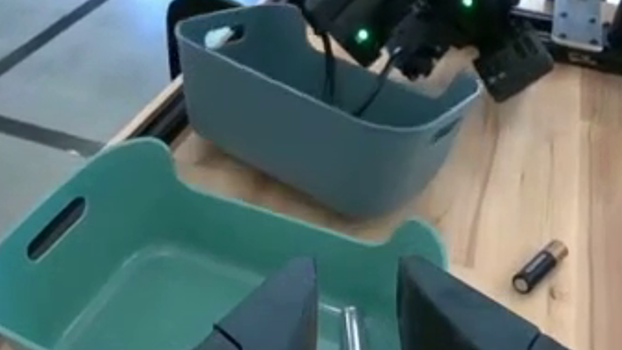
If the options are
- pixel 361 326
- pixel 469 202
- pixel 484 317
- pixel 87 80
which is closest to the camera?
pixel 484 317

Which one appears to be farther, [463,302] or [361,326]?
[361,326]

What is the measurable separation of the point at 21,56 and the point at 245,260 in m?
2.117

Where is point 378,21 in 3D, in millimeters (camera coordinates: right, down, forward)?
(53, -120, 470)

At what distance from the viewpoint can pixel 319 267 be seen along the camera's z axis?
35.7cm

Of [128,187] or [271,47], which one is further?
[271,47]

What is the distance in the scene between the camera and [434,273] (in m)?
0.095

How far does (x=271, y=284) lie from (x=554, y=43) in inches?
23.83

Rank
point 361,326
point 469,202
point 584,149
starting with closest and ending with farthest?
point 361,326, point 469,202, point 584,149

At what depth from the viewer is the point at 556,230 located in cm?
43.0

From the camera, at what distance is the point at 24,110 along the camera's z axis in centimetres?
191.7

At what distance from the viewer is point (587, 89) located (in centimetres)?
58.4

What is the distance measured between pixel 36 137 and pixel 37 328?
166.0cm

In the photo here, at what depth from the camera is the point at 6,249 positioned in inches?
11.43

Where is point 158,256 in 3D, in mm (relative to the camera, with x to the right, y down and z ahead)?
(-98, 52, 383)

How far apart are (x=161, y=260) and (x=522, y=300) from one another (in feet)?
0.756

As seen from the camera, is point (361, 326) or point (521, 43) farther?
point (521, 43)

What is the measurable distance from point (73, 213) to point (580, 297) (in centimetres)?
31.4

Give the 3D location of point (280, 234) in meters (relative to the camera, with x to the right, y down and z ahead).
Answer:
(-0.018, 0.035, 0.358)

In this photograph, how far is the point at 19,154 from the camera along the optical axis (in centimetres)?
174.1

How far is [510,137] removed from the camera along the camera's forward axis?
51.5 centimetres

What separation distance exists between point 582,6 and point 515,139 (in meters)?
0.269

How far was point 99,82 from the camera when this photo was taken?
2.070 m
